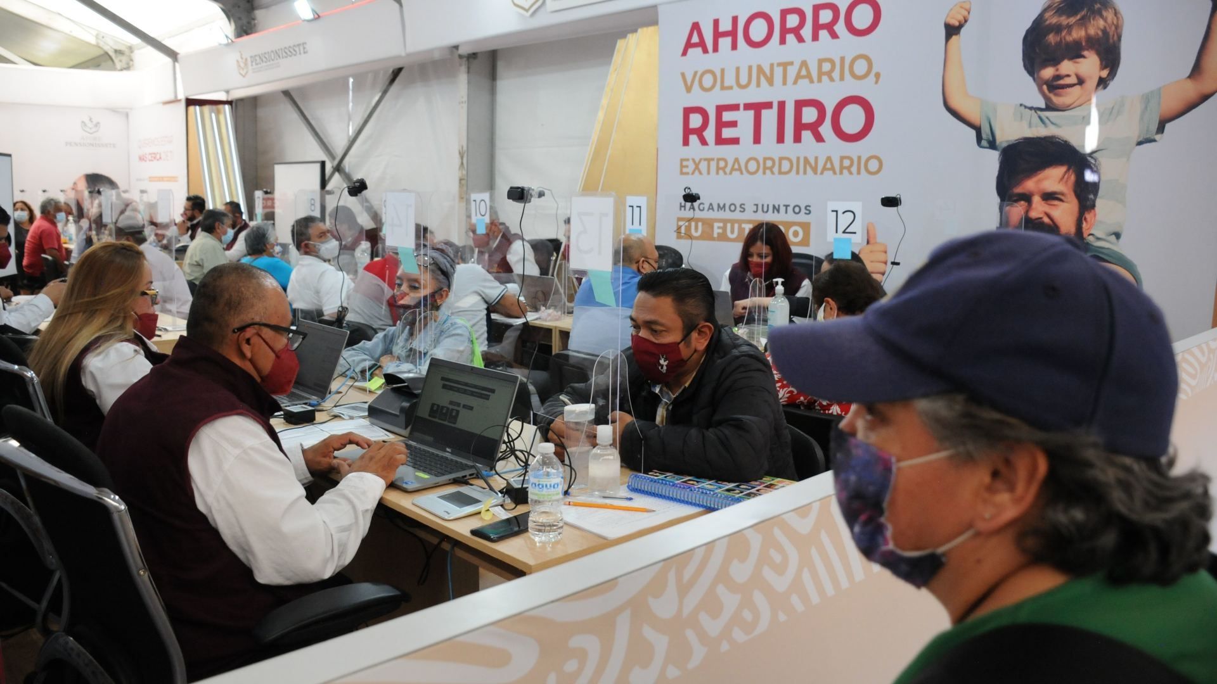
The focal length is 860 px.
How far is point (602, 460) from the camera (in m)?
2.398
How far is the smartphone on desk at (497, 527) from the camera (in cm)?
213.3
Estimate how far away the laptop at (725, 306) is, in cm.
509.0
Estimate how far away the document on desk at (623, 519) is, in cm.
220.3
